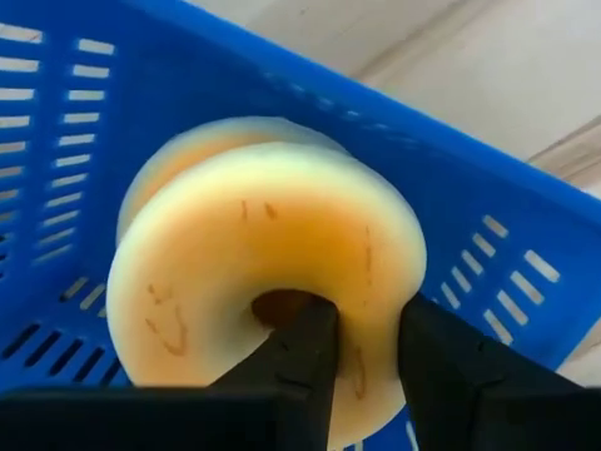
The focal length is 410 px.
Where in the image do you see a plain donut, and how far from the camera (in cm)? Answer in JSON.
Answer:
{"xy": [264, 252], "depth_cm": 8.7}

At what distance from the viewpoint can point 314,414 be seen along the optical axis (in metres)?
0.06

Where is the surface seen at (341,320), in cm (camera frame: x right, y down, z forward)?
(0.9, 2.1, 9.0)

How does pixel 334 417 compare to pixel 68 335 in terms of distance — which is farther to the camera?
pixel 68 335

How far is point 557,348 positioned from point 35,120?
141 millimetres

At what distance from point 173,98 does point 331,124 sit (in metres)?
0.05

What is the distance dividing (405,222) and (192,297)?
4.9cm

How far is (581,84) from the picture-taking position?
120mm

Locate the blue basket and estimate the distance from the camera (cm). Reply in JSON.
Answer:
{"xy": [526, 238], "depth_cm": 10.7}

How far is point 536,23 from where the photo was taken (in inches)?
4.56

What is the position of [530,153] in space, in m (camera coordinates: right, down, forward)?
(0.076, -0.024, 0.129)

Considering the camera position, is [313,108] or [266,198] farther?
[313,108]

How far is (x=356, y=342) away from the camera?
0.09m

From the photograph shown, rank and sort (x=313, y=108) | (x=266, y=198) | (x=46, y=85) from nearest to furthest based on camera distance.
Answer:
1. (x=266, y=198)
2. (x=46, y=85)
3. (x=313, y=108)

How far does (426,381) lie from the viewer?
76mm

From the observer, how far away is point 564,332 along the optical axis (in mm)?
91

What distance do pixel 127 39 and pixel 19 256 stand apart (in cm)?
7.1

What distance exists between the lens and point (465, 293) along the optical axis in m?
0.13

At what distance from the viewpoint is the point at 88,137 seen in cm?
13.4
